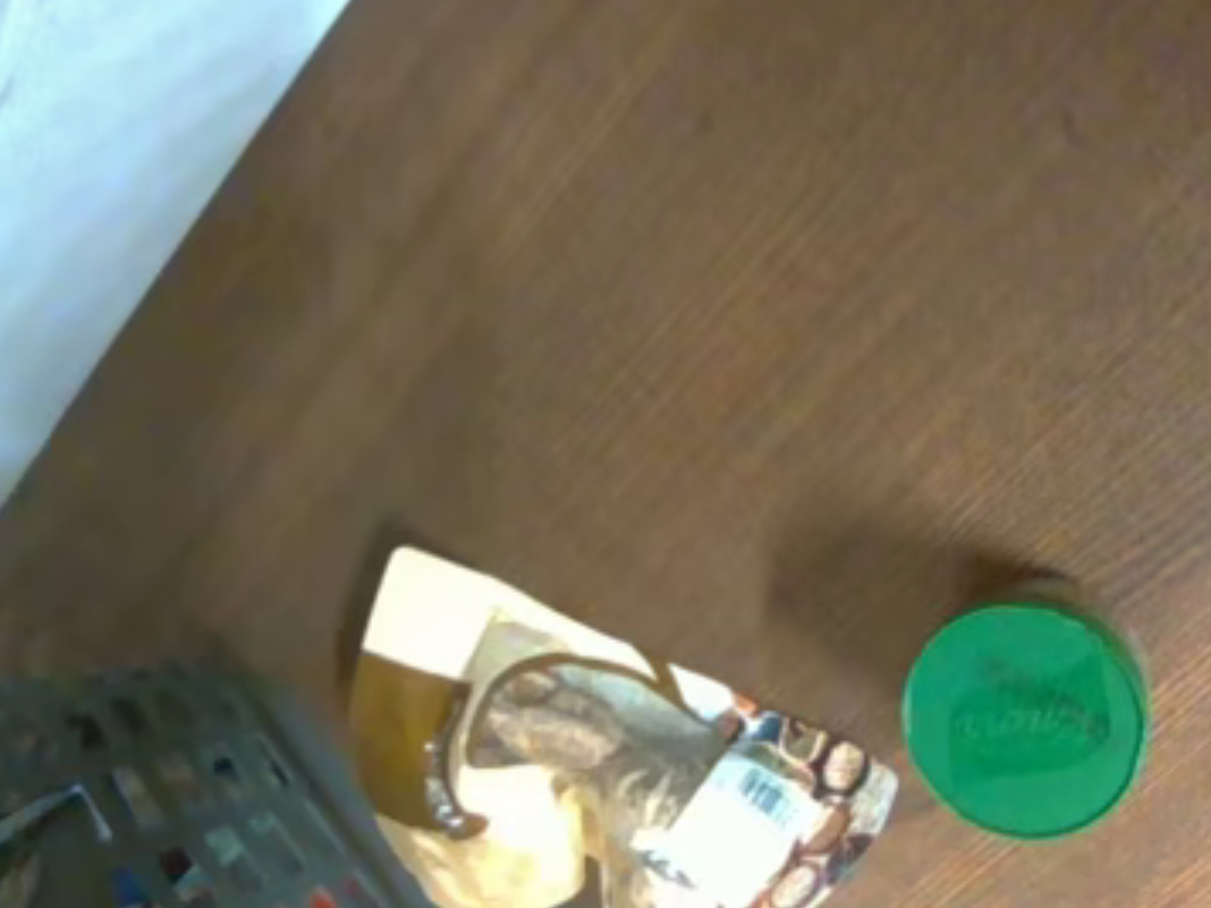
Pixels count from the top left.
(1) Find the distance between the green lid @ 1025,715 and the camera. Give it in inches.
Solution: I'd say 12.0 in.
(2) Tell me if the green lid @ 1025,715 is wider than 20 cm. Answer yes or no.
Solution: No
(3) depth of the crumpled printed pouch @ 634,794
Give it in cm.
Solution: The depth is 39.6 cm.
